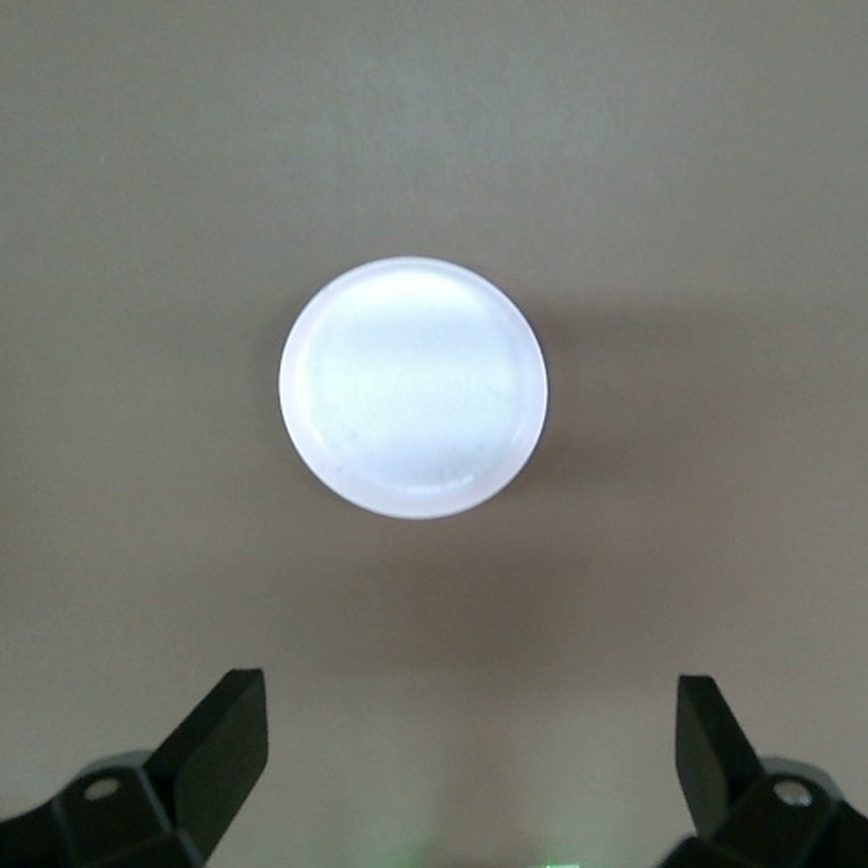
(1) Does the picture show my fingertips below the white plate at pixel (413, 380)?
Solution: yes
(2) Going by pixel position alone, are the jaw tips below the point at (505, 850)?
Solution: no
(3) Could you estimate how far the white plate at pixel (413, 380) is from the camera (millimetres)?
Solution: roughly 501 mm
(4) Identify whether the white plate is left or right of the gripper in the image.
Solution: left
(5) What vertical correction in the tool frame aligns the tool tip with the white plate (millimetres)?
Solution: up by 60 mm
